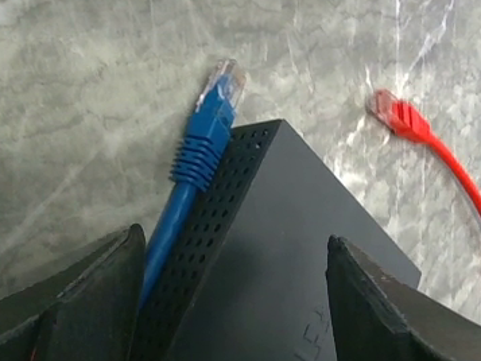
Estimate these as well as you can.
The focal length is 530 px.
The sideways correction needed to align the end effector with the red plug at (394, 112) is 3 inches right.
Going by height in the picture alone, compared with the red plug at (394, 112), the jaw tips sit lower.
